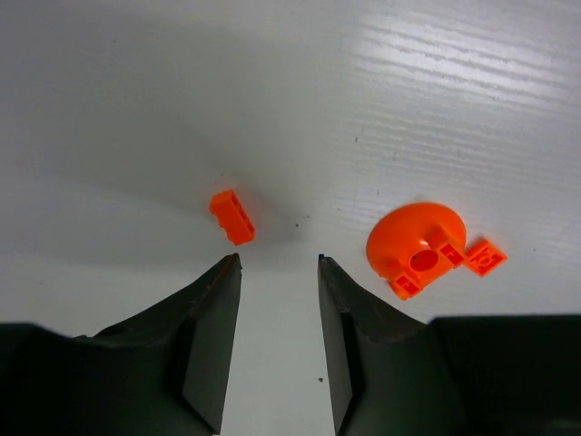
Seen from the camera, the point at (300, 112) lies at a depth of 0.137 m.
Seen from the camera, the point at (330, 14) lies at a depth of 0.119 m.
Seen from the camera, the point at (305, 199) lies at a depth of 0.157 m.
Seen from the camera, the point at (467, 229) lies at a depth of 0.168 m.
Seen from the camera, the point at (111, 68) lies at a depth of 0.127 m.
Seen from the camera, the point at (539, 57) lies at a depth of 0.128 m.
